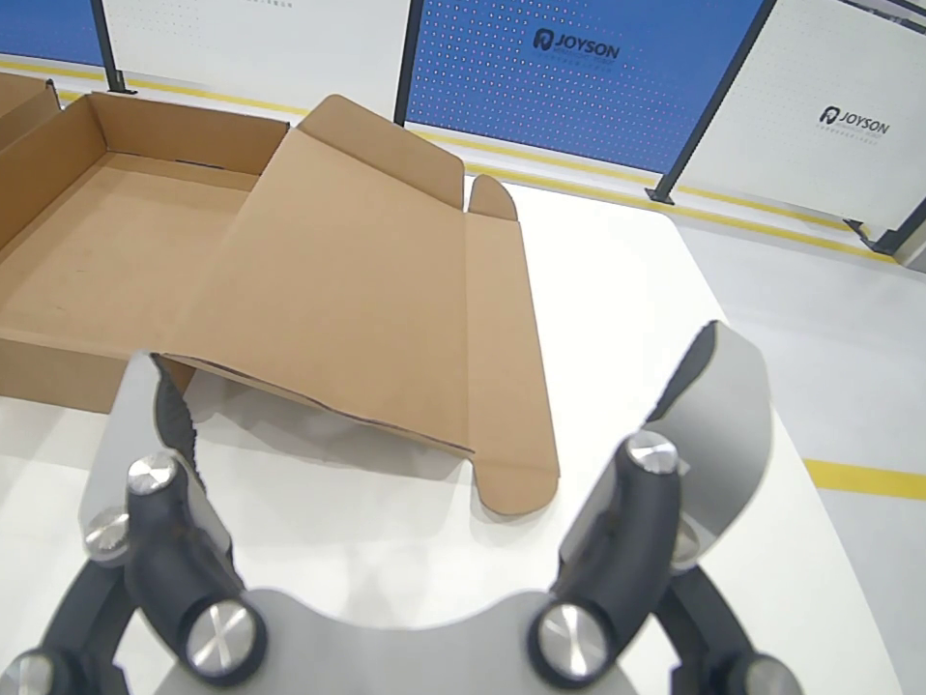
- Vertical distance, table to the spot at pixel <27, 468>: 0.00 m.
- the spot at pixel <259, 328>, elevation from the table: 0.06 m.
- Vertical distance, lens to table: 0.28 m.
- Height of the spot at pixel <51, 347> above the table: 0.06 m.
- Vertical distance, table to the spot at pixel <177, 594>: 0.20 m.
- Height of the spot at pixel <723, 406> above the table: 0.22 m.
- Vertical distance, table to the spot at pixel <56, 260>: 0.00 m.
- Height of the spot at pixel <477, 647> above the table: 0.21 m.
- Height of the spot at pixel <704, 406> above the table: 0.22 m.
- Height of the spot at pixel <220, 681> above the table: 0.21 m.
